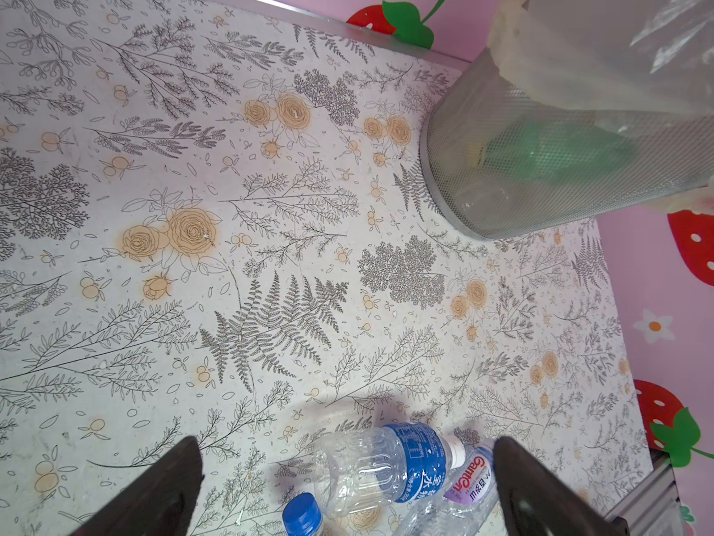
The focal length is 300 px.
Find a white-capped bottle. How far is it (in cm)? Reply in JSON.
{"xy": [390, 464], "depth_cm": 26.8}
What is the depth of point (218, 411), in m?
0.267
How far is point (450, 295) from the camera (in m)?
0.398
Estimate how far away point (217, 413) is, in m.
0.266
